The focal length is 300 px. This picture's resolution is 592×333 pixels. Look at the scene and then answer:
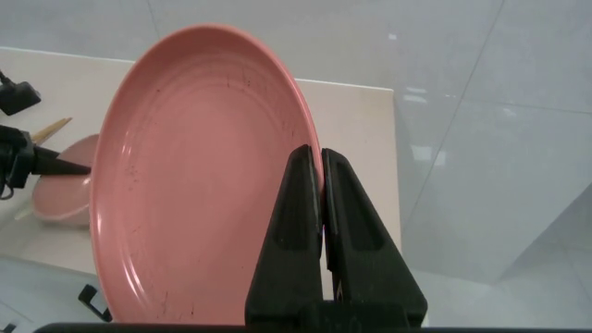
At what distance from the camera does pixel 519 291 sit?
1189mm

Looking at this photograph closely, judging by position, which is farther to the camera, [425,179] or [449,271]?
[449,271]

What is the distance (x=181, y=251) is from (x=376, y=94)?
2.115 ft

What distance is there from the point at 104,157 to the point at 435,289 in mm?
1276

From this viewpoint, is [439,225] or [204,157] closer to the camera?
[204,157]

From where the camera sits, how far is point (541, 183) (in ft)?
2.56

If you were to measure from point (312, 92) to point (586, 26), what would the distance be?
0.54 metres

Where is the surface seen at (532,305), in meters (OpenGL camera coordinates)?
(0.922, -0.539, -1.153)

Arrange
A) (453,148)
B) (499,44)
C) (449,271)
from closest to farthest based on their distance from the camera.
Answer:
(499,44)
(453,148)
(449,271)

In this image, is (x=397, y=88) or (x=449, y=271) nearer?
(x=397, y=88)

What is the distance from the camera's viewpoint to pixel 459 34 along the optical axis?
0.61 m

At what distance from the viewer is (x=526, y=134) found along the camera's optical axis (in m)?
0.70

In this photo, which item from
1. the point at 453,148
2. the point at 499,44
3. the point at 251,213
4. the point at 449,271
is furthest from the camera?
the point at 449,271

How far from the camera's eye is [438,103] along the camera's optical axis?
0.71 m

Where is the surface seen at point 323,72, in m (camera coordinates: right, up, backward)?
(0.072, 0.229, -0.738)

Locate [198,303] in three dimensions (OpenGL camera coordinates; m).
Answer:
(-0.054, -0.078, -0.171)

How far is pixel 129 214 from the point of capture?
209 mm

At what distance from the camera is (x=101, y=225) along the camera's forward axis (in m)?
0.20

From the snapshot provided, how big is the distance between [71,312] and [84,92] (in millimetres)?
542

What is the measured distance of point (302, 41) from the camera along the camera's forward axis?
700mm

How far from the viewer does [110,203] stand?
0.683 ft

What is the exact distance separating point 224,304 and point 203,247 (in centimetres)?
3.7

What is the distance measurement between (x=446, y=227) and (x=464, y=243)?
0.10 meters
